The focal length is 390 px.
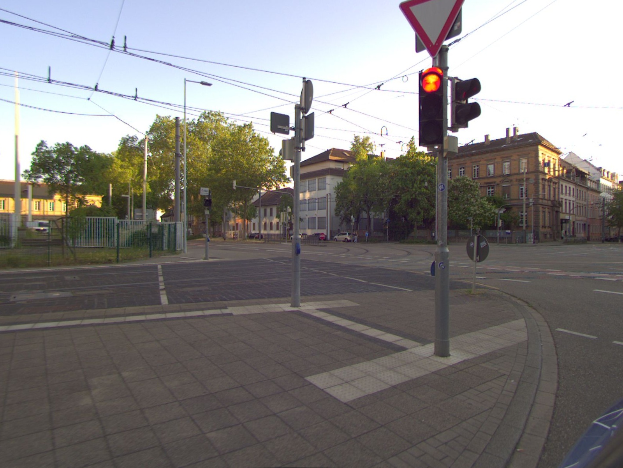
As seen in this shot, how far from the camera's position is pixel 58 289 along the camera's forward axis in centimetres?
876

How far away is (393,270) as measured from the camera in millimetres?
13251

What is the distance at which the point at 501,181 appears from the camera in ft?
221

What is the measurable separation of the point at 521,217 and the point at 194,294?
67781mm

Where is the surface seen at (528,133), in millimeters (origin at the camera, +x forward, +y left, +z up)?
(71653, -39165, 17576)

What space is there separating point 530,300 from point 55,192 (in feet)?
56.8

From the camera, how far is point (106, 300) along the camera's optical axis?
23.8 feet

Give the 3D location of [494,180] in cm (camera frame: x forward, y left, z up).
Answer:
(6802, -3155, 888)

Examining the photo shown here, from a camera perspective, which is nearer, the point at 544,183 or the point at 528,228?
the point at 528,228

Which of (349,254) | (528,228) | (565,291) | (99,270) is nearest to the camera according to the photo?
(565,291)

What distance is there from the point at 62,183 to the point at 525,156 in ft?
220

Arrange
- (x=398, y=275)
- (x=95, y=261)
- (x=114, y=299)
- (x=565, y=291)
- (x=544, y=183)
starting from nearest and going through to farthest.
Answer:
(x=114, y=299) < (x=565, y=291) < (x=398, y=275) < (x=95, y=261) < (x=544, y=183)

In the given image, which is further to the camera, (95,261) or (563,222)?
(563,222)

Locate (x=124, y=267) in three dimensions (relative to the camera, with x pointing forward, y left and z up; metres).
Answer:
(13.96, 6.89, -1.17)

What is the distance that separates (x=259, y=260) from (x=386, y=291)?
9806 mm

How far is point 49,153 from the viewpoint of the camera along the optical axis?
15.1 m

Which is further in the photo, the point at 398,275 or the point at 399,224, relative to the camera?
the point at 399,224

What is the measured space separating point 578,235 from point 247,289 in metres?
73.8

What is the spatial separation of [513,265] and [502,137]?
7011cm

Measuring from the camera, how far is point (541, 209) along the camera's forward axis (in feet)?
204

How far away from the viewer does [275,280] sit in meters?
10.6

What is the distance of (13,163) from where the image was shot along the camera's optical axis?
27905 millimetres

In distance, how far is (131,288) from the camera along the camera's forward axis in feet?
29.0
